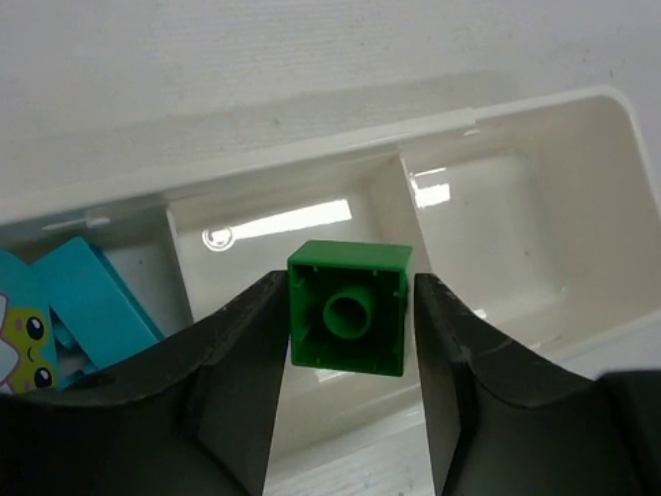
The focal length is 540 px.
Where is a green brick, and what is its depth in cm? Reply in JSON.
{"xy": [347, 286], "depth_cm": 14.2}
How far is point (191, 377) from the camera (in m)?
0.079
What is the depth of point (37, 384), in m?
0.150
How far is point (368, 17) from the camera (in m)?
0.254
